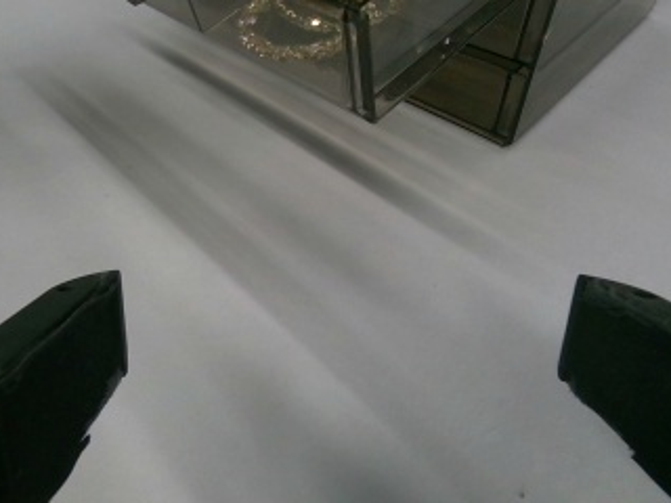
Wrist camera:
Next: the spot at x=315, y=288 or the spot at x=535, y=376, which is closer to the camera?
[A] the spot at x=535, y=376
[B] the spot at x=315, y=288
A
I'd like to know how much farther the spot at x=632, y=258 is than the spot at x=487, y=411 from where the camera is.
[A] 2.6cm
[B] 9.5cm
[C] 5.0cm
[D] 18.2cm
A
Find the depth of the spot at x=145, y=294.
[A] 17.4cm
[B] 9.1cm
A
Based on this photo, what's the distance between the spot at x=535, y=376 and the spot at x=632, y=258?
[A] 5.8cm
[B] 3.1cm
A
